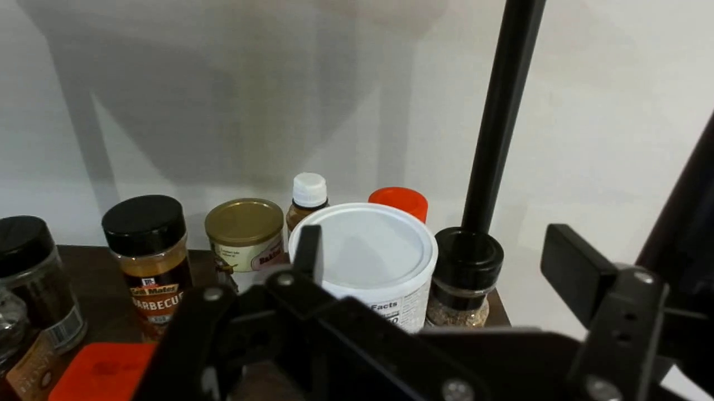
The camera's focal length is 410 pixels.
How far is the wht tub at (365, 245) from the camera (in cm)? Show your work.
True size ≈ 10.4 cm
Edges: (301, 220), (429, 282)
Apparent size = √((429 - 301)² + (282 - 220)²) = 142 px
Depth = focal length · true size / apparent size = 410 · 10.4 / 142 = 30.0 cm
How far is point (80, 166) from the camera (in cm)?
55.7
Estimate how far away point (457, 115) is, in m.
0.521
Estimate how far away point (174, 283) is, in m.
0.329
